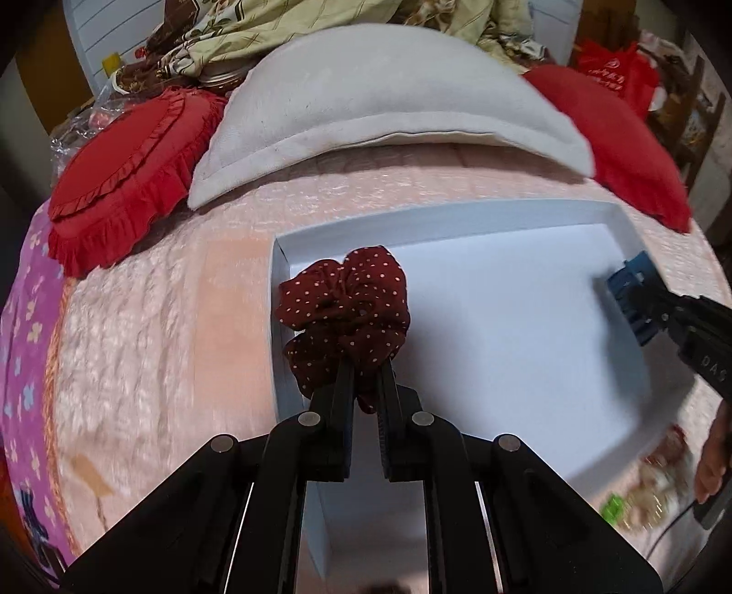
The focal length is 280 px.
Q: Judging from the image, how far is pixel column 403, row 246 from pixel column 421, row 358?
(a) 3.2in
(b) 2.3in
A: (a) 3.2in
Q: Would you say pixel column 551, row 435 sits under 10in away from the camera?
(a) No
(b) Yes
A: (b) Yes
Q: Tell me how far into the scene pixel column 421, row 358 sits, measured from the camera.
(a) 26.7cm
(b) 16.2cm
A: (b) 16.2cm
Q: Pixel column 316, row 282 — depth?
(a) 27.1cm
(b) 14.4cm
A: (b) 14.4cm
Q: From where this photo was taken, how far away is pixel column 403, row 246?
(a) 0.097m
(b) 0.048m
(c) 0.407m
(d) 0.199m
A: (d) 0.199m
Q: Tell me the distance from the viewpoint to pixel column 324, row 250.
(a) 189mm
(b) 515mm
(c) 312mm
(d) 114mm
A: (a) 189mm
